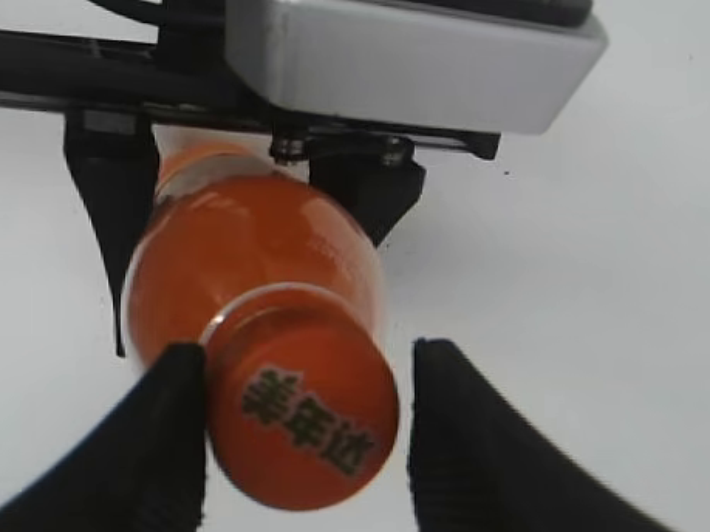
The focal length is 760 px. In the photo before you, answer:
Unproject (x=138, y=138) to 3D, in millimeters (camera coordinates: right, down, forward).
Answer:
(-57, -33, 196)

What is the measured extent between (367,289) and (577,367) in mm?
282

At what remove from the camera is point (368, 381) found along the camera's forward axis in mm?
111

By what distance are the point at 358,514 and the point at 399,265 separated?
128mm

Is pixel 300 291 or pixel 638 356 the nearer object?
pixel 300 291

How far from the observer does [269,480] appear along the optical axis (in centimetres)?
10.9

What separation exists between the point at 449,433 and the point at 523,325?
1.005 ft

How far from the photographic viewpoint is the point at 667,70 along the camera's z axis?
389 millimetres

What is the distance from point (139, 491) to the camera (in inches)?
3.13

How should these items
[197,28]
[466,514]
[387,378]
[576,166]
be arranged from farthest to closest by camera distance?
[576,166] > [197,28] > [387,378] > [466,514]

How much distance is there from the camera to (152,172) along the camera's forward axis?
0.634 ft

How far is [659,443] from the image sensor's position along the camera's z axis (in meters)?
0.43

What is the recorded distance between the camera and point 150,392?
0.10 meters

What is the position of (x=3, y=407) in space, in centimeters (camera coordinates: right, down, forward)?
(-15.3, 6.1, 32.8)

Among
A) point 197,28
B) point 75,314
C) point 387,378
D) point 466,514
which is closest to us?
point 466,514

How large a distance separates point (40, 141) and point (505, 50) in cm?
23.7

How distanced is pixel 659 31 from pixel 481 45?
293mm

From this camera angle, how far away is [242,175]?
7.10 inches

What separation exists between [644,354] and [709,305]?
1.79 inches

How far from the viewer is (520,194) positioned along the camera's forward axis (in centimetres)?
38.0

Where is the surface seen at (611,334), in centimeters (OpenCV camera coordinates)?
(13.5, 3.6, 41.1)

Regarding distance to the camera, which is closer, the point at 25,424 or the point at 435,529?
the point at 435,529

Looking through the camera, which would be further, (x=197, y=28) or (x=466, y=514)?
(x=197, y=28)
